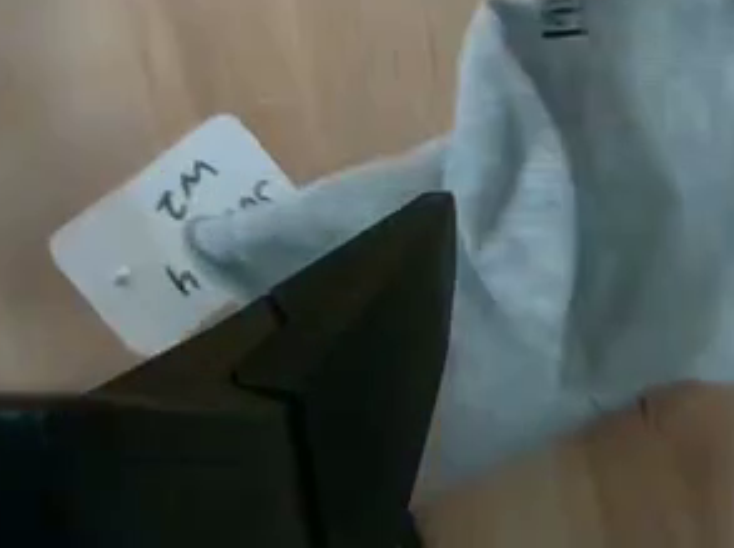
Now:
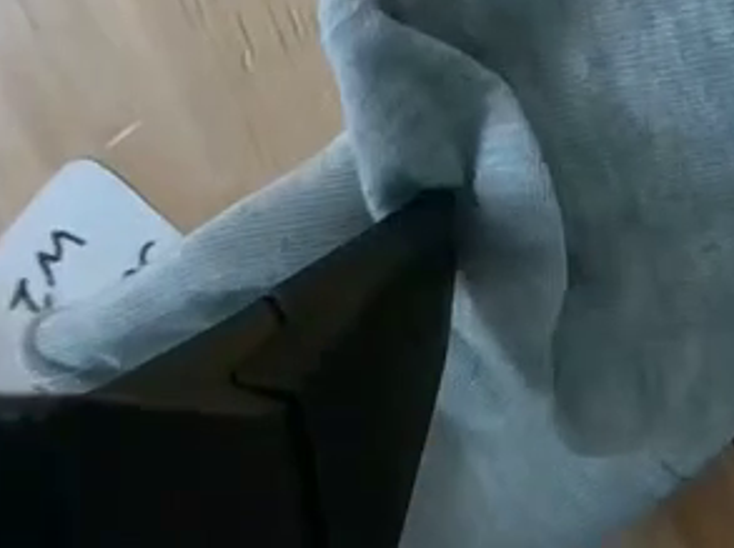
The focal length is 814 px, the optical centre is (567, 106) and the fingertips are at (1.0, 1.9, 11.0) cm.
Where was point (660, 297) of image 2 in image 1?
[616, 297]
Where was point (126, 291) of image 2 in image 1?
[263, 213]
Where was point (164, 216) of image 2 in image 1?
[279, 165]
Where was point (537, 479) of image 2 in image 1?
[506, 391]
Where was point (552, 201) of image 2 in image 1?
[574, 214]
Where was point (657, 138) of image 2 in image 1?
[635, 187]
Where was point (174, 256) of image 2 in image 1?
[300, 195]
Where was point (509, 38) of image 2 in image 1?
[572, 95]
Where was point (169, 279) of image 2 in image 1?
[298, 210]
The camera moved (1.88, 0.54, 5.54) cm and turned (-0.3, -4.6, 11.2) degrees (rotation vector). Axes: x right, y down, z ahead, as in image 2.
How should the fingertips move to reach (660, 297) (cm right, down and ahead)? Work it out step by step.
Match in image 1: (616, 297)
Lens distortion: small
Corrected for the turn = (616, 297) rotated by (0.3, 4.6, -11.2) degrees = (718, 275)
Parallax in x = 718 - 660 = 58 px
Pixels from centre = 718 - 567 = 151 px
Depth = (focal length × move right - pixels from centre × move ahead) / parallax = (814 × 1.88 - 151 × 5.54) / 58 = (1530.32 - 836.54) / 58 = 693.78 / 58 = 12.0 cm
Right of the camera = (x - centre x) × depth / focal length = (660 - 567) × 12.0 / 814 = 1.4 cm
Down from the camera = (y - centre y) × depth / focal length = (297 - 106) × 12.0 / 814 = 2.8 cm
From the fingertips = (right, down, depth) - fingertips = (1.4, 2.8, 12.0) - (1.0, 1.9, 11.0) = (0.4, 0.9, 1.0) cm
Would closing now pinch that exact spot? maybe
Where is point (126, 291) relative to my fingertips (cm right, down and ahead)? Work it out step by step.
Match in image 1: (263, 213)
Lens distortion: small
Corrected for the turn = (263, 213) rotated by (0.3, 4.6, -11.2) degrees = (360, 255)
Parallax in x = 360 - 126 = 234 px
Pixels from centre = 360 - 567 = -207 px
Depth = (focal length × move right - pixels from centre × move ahead) / parallax = (814 × 1.88 - (-207) × 5.54) / 234 = (1530.32 - (-1146.78)) / 234 = 2677.1 / 234 = 11.4 cm
Right of the camera = (x - centre x) × depth / focal length = (126 - 567) × 11.4 / 814 = -6.2 cm
Down from the camera = (y - centre y) × depth / focal length = (291 - 106) × 11.4 / 814 = 2.6 cm
From the fingertips = (right, down, depth) - fingertips = (-6.2, 2.6, 11.4) - (1.0, 1.9, 11.0) = (-7.2, 0.7, 0.4) cm
Would closing now pinch that exact spot? no
